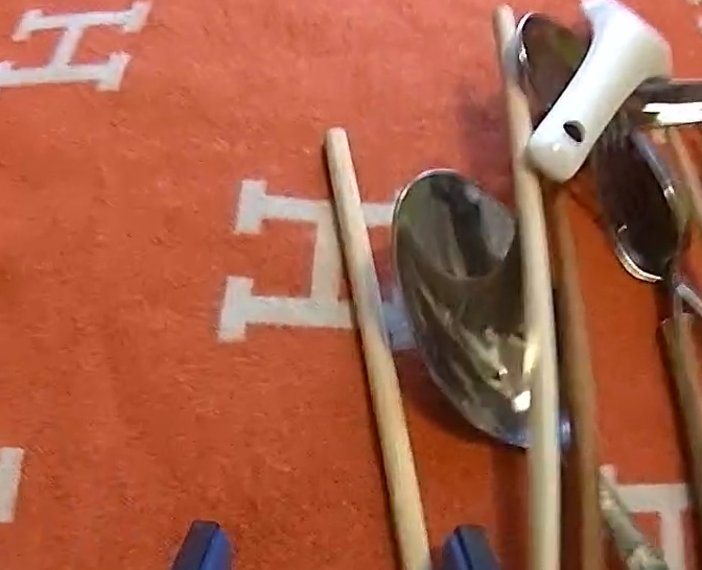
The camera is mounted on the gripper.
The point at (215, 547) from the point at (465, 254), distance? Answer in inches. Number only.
3.1

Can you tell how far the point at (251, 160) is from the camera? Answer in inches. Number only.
6.6

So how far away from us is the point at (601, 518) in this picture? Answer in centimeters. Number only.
12.7

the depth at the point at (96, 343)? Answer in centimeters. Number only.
13.8

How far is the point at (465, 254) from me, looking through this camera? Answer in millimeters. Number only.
138

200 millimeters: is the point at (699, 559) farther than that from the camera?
No.

